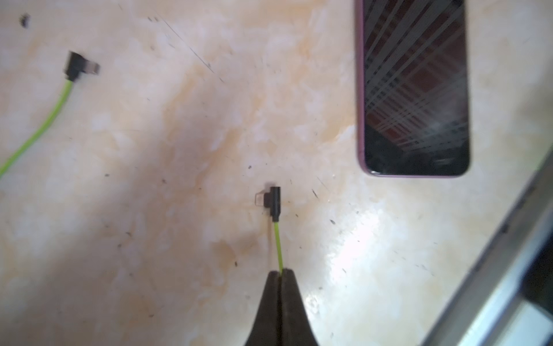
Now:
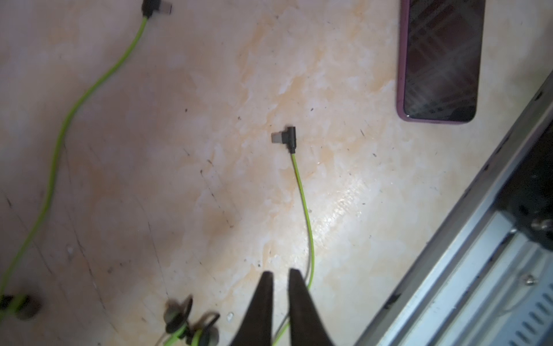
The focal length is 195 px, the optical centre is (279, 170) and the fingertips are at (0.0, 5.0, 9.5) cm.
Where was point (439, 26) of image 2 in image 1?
[406, 56]
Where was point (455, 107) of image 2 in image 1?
[440, 154]
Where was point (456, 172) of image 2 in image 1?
[454, 243]
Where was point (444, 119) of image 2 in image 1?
[427, 172]
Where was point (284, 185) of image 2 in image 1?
[216, 262]
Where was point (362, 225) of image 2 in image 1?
[319, 318]
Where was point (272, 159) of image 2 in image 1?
[201, 230]
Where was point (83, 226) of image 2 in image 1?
out of view
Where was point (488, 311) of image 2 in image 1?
out of view
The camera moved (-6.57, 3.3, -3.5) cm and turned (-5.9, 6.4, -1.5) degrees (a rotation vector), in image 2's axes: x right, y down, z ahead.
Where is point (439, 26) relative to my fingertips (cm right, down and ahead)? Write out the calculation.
Same point in image 1: (406, 56)
Lens distortion: small
Without the rotation = (406, 56) rotated by (5.9, -6.4, 1.5) degrees = (387, 39)
Shift in x = 387 - 439 = -52 px
Pixels from centre = 387 - 279 = 108 px
Depth = (focal length * move right - pixels from centre * move ahead) / shift = (195 * (-6.57) - 108 * (-3.5)) / (-52) = (-1281.15 - (-378)) / (-52) = -903.15 / (-52) = 17.4 cm
Right of the camera ~ 14.4 cm
Down from the camera ~ -12.2 cm
From the fingertips = (right, down, depth) - fingertips = (14.4, -12.2, 17.4) - (0.0, 5.0, 9.5) = (14.4, -17.2, 7.9) cm
Between the fingers? no
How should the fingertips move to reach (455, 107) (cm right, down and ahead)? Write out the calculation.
Same point in image 1: (440, 154)
Lens distortion: small
Without the rotation = (440, 154) rotated by (5.9, -6.4, 1.5) degrees = (409, 139)
Shift in x = 409 - 455 = -46 px
Pixels from centre = 409 - 279 = 130 px
Depth = (focal length * move right - pixels from centre * move ahead) / shift = (195 * (-6.57) - 130 * (-3.5)) / (-46) = (-1281.15 - (-455)) / (-46) = -826.15 / (-46) = 18.0 cm
Right of the camera ~ 16.3 cm
Down from the camera ~ -5.5 cm
From the fingertips = (right, down, depth) - fingertips = (16.3, -5.5, 18.0) - (0.0, 5.0, 9.5) = (16.3, -10.5, 8.5) cm
Between the fingers? no
